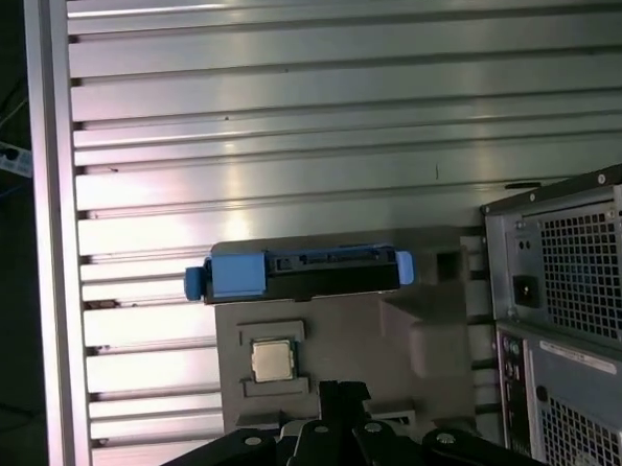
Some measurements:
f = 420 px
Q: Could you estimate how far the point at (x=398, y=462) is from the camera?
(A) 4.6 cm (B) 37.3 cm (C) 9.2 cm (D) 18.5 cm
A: (C) 9.2 cm
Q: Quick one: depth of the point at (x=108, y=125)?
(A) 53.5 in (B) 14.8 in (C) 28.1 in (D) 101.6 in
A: (B) 14.8 in
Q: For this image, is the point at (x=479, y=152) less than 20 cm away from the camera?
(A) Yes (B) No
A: (B) No
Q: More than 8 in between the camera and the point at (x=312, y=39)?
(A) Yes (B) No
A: (A) Yes
